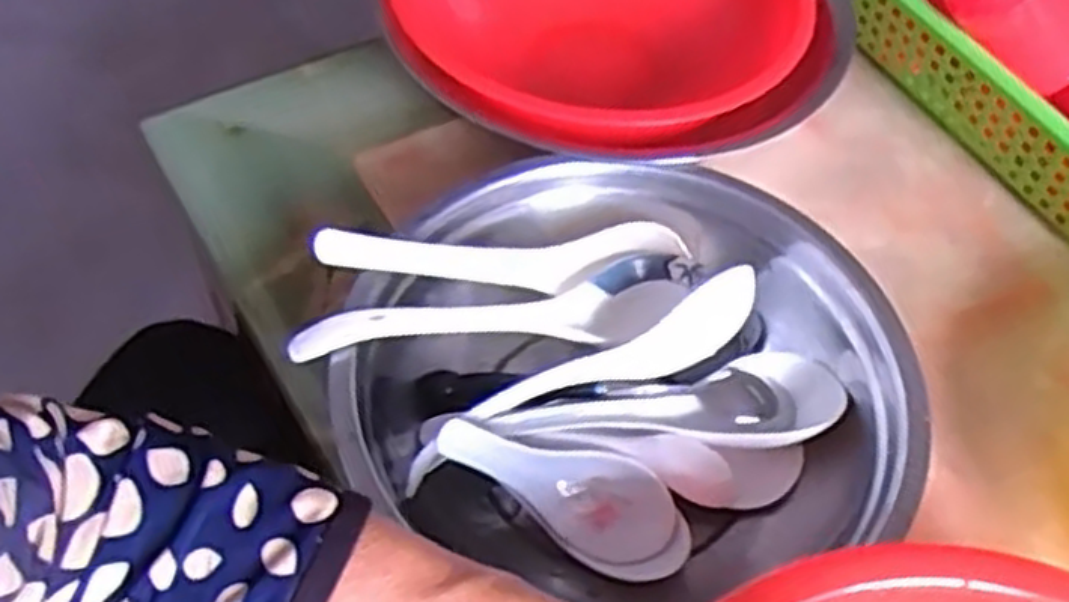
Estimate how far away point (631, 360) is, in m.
0.483
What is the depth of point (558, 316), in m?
0.490
